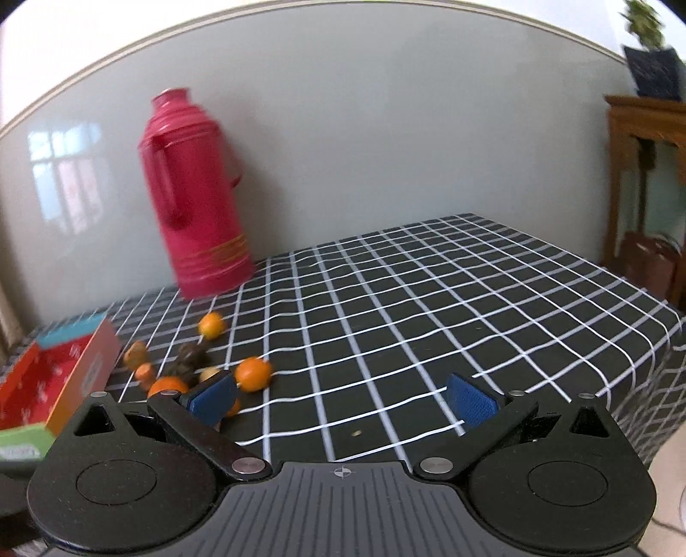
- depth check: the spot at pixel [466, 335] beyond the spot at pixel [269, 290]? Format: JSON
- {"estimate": false}
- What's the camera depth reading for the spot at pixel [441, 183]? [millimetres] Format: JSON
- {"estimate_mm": 655}
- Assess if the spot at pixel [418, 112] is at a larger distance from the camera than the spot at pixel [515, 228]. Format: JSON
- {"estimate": false}
